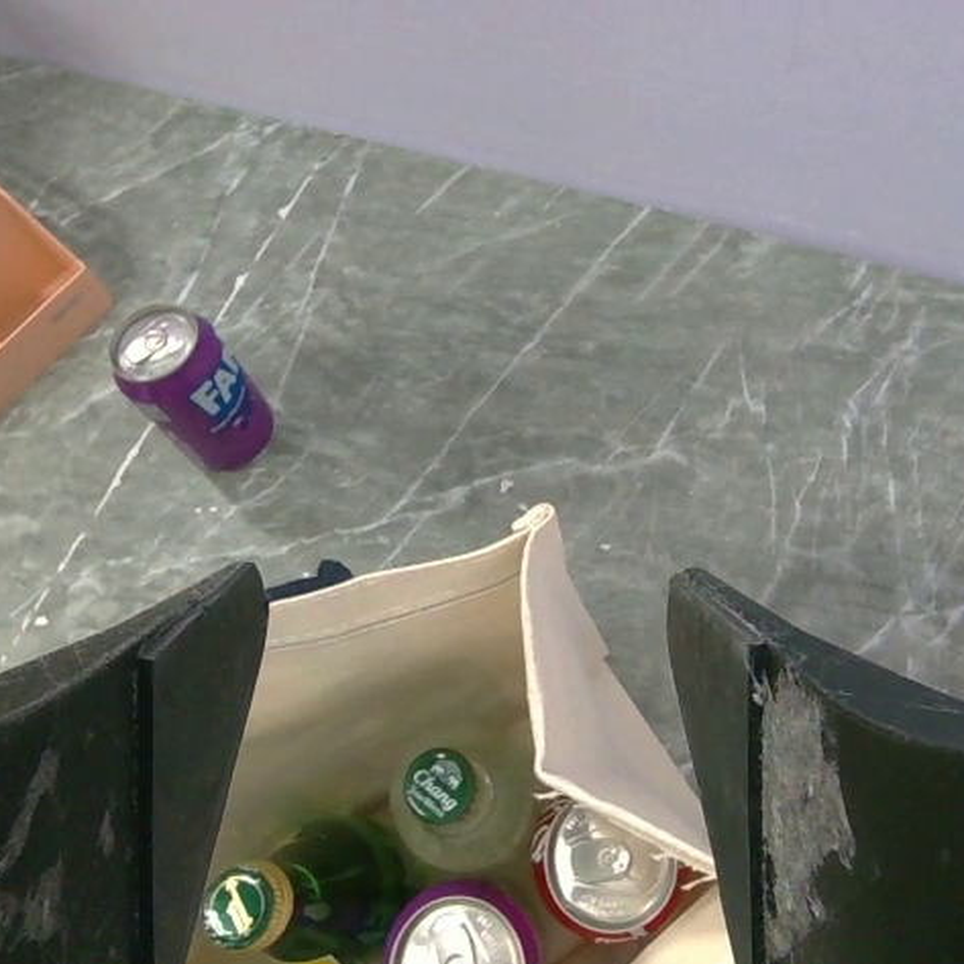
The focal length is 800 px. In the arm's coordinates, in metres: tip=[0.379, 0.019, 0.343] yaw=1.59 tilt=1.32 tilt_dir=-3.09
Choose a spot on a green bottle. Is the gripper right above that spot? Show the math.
Green bottle: pixel (314, 905)
Spot straight below the gripper: (513, 661)
Gap right in the image ≈ -0.087 m
Gap up in the image ≈ -0.066 m
Image right, in the arm's axes = (cos(yaw), sin(yaw)) = (cos(1.59), sin(1.59)) = (-0.019, 1.000)
Image up, in the arm's axes = (-sin(yaw), cos(yaw)) = (-1.000, -0.019)
Move = gap right × image right + gap up × image up = -0.087 × (-0.019, 1.000) + (-0.066) × (-1.000, -0.019) = (0.068, -0.086) m
Target = tip + move = (0.379, 0.019) + (0.068, -0.086) = (0.447, -0.067) m
Distance to move = √(0.068² + (-0.086)²) = 0.110 m
Lined up (within 0.02 m)? 0.110 ≥ 0.02, so no
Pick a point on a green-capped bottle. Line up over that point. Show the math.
Green-capped bottle: pixel (461, 789)
Spot straight below the gripper: (513, 661)
Gap right in the image ≈ -0.028 m
Gap up in the image ≈ -0.026 m
Image right, in the arm's axes = (cos(yaw), sin(yaw)) = (cos(1.59), sin(1.59)) = (-0.019, 1.000)
Image up, in the arm's axes = (-sin(yaw), cos(yaw)) = (-1.000, -0.019)
Move = gap right × image right + gap up × image up = -0.028 × (-0.019, 1.000) + (-0.026) × (-1.000, -0.019) = (0.027, -0.028) m
Target = tip + move = (0.379, 0.019) + (0.027, -0.028) = (0.406, -0.009) m
Distance to move = √(0.027² + (-0.028)²) = 0.039 m
Lined up before moving (within 0.02 m)? 0.039 ≥ 0.02, so no
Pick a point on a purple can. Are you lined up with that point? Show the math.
Purple can: pixel (176, 367)
Spot straight below the gripper: (513, 661)
Gap right in the image ≈ -0.204 m
Gap up in the image ≈ 0.201 m
Image right, in the arm's axes = (cos(yaw), sin(yaw)) = (cos(1.59), sin(1.59)) = (-0.019, 1.000)
Image up, in the arm's axes = (-sin(yaw), cos(yaw)) = (-1.000, -0.019)
Move = gap right × image right + gap up × image up = -0.204 × (-0.019, 1.000) + 0.201 × (-1.000, -0.019) = (-0.197, -0.208) m
Target = tip + move = (0.379, 0.019) + (-0.197, -0.208) = (0.182, -0.189) m
Distance to move = √((-0.197)² + (-0.208)²) = 0.286 m
Lined up (within 0.02 m)? 0.286 ≥ 0.02, so no
